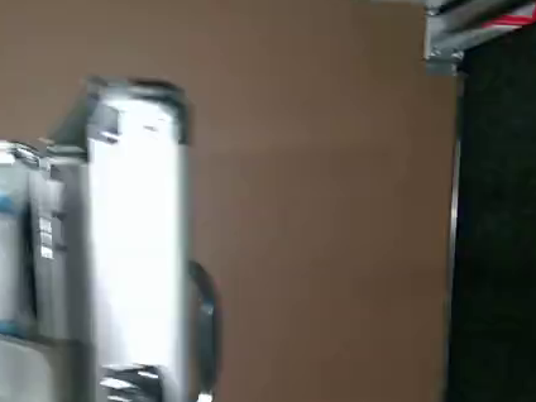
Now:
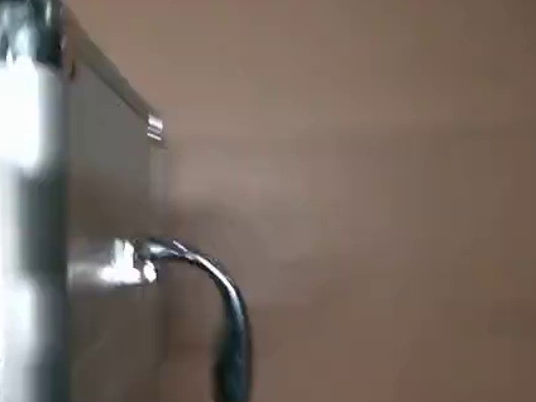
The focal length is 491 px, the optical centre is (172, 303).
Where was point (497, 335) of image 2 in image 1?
[352, 311]
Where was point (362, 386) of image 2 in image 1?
[257, 362]
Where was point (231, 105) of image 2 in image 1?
hidden
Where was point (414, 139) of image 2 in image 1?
[283, 159]
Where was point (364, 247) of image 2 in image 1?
[251, 247]
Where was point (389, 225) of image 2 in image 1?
[269, 229]
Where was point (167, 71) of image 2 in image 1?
[79, 100]
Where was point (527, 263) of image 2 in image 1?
[369, 254]
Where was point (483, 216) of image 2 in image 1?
[336, 219]
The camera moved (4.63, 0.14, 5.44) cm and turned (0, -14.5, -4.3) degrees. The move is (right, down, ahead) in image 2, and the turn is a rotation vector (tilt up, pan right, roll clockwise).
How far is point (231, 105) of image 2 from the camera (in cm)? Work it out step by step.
In image 1: hidden, so can't triangulate
Depth by eye: about 39.2 cm
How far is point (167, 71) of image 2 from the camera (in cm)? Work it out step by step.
In image 1: (79, 100)
Lens distortion: small
Corrected for the turn = (79, 100) rotated by (0, 14.5, 4.3) degrees = (220, 101)
Shift in x = 220 - 167 = 53 px
Pixels from centre = 220 - 172 = 48 px
Depth = (focal length * move right - pixels from centre * move ahead) / shift = (491 * 4.63 - 48 * 5.44) / 53 = (2273.33 - 261.12) / 53 = 2012.21 / 53 = 38.0 cm
